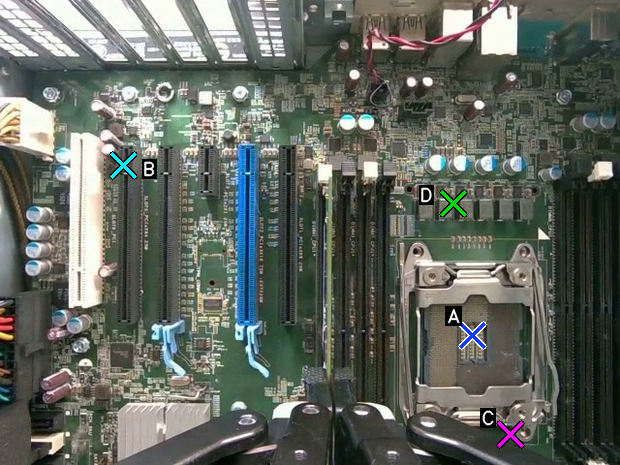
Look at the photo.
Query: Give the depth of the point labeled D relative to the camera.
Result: 19.7 centimetres
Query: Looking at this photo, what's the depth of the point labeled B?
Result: 19.1 centimetres
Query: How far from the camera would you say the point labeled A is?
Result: 19.7 centimetres
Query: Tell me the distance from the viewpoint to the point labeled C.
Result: 19.8 centimetres
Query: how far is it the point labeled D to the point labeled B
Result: 16.9 centimetres
